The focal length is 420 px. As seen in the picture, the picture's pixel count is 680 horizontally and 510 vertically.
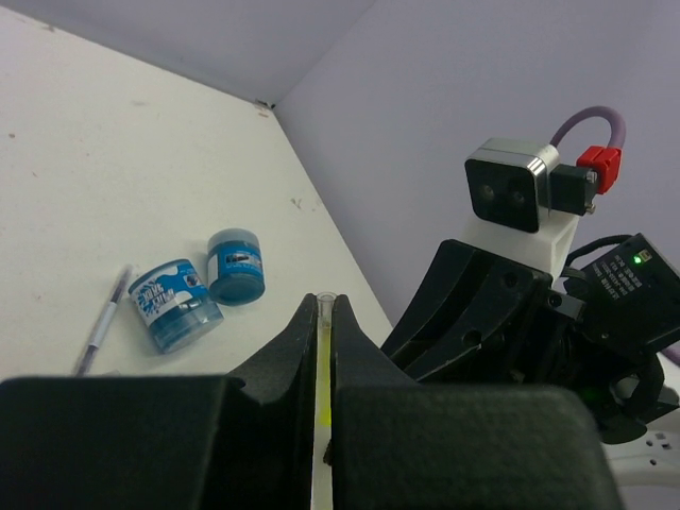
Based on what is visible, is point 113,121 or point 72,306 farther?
point 113,121

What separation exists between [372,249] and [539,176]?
2.189ft

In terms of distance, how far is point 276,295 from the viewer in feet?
1.913

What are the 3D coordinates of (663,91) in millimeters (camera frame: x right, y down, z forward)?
(470, -247, 608)

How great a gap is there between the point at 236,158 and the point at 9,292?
42.2cm

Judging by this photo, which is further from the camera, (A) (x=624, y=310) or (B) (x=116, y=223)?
(B) (x=116, y=223)

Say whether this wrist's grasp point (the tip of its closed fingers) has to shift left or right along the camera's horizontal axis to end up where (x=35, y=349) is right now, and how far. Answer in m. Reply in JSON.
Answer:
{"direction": "left", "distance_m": 0.238}

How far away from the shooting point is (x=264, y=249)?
2.037 feet

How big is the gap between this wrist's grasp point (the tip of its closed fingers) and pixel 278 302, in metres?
0.442

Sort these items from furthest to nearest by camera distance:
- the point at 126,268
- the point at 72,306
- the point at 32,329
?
the point at 126,268, the point at 72,306, the point at 32,329

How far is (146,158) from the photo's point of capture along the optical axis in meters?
0.532

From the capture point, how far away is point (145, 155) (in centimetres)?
53.4

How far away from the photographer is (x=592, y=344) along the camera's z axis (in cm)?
24.8

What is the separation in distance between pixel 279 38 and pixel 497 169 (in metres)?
0.729

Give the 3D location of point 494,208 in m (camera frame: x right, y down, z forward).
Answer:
(0.078, -0.026, 0.217)

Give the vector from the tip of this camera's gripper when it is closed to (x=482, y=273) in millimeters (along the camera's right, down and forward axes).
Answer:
(79, -16, 66)

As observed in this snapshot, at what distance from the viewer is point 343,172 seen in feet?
2.904

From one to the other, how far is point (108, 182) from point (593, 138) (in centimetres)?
69.1

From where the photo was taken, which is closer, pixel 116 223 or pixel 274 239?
pixel 116 223

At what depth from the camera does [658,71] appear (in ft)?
2.000

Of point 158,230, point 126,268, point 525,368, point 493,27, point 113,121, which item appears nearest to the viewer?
point 525,368

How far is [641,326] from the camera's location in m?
0.230

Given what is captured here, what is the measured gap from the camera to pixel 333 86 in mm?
890

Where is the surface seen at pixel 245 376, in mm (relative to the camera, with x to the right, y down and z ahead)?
(-20, 23, 82)

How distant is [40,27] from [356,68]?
0.542m

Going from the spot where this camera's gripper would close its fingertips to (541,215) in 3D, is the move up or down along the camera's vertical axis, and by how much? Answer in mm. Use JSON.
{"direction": "up", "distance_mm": 46}
